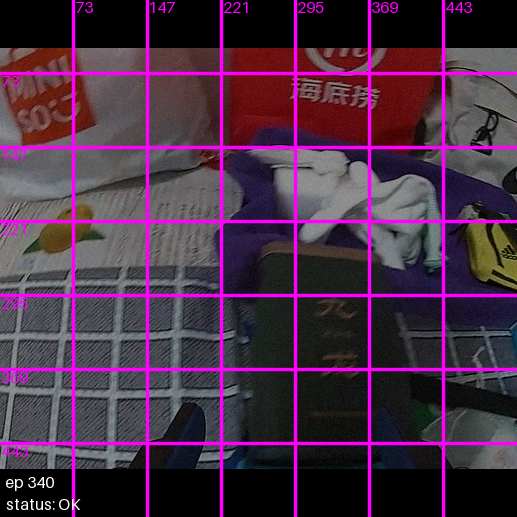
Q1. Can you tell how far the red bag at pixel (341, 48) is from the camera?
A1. 11.9 in

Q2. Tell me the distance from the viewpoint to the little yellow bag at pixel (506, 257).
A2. 11.1 in

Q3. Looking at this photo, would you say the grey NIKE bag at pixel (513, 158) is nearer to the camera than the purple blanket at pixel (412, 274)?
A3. no

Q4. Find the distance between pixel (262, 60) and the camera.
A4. 12.5 in

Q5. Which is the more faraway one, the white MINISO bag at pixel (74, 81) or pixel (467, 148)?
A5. pixel (467, 148)

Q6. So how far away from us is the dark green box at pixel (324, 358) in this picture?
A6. 6.1 in

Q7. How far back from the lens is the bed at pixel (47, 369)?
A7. 7.7 in

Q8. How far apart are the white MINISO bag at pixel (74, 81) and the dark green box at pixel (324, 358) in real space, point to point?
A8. 10.9 in

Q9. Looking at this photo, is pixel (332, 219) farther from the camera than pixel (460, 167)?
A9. no

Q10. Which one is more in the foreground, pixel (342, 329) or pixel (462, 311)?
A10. pixel (342, 329)

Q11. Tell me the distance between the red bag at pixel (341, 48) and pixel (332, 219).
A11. 8.1 in

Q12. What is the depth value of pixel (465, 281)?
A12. 10.8 in

